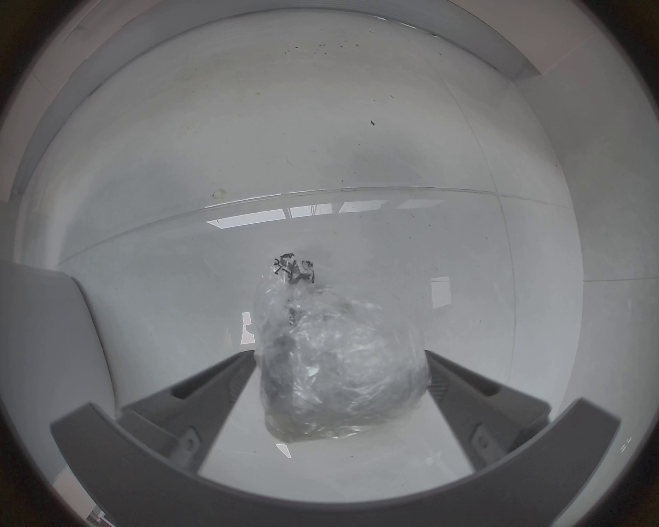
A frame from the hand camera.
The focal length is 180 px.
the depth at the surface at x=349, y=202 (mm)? 122
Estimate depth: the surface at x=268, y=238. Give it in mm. 113
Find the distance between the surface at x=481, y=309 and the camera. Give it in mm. 133
